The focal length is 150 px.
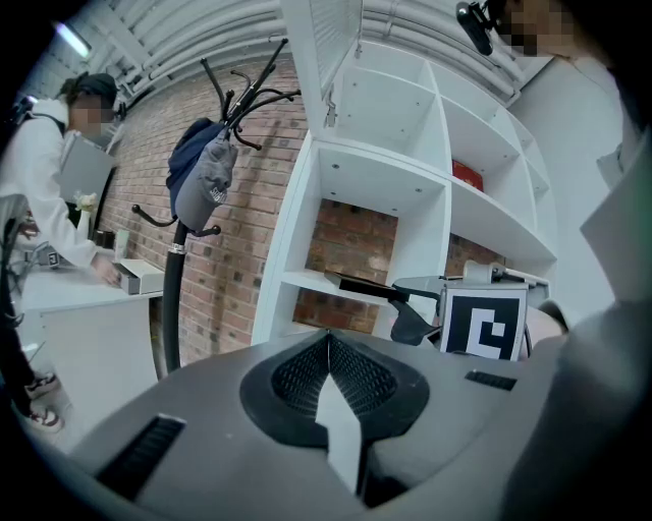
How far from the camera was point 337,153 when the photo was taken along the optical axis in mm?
260

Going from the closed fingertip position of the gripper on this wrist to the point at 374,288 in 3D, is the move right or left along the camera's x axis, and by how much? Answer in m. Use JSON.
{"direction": "right", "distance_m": 0.059}

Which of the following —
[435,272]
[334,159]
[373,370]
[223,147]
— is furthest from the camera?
[223,147]

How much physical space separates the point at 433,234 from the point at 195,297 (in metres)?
0.90

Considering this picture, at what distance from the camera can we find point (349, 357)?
0.272 feet

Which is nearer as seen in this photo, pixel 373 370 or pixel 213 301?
pixel 373 370

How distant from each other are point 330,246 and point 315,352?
0.49 meters

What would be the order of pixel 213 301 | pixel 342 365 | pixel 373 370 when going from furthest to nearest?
pixel 213 301, pixel 342 365, pixel 373 370

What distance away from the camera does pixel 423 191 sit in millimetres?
298

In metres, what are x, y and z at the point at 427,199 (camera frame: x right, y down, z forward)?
(0.239, -0.139, 0.314)

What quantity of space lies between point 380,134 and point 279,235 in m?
0.59

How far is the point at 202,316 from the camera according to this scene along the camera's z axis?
0.56 meters

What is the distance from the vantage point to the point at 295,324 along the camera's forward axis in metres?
0.47

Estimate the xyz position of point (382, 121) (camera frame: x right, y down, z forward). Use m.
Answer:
(0.206, -0.507, 0.439)

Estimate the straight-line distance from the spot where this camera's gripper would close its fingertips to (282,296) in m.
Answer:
0.19

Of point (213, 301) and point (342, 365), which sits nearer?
point (342, 365)

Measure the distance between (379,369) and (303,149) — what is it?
0.33 m

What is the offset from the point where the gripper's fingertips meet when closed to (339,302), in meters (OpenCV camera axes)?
(0.041, 0.113, 0.448)

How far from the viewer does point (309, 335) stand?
9.7cm

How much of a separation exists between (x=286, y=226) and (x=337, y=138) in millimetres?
199

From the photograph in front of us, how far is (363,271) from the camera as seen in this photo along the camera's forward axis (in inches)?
22.15

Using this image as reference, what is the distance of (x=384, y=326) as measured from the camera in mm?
406

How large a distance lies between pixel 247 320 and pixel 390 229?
0.68m

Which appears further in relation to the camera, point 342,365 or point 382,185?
point 382,185

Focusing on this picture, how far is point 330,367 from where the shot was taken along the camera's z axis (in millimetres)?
100

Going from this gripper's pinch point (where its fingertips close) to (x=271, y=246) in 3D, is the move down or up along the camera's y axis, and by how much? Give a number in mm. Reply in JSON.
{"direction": "up", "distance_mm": 72}

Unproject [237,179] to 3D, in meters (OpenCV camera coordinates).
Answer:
(-0.393, -0.349, 0.583)
